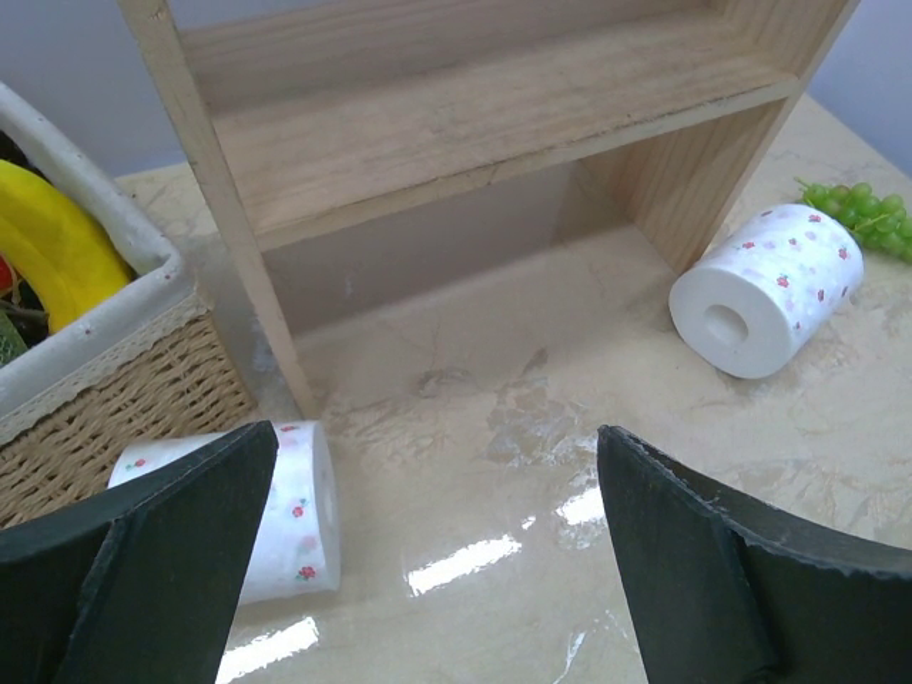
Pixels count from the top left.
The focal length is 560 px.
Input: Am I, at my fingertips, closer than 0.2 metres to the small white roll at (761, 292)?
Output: no
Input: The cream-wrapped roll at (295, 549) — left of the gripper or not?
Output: yes
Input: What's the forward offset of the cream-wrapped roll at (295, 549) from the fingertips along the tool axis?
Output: approx. 0.043 metres
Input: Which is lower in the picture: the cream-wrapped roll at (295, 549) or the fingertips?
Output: the cream-wrapped roll at (295, 549)
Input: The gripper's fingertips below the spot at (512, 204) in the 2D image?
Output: yes
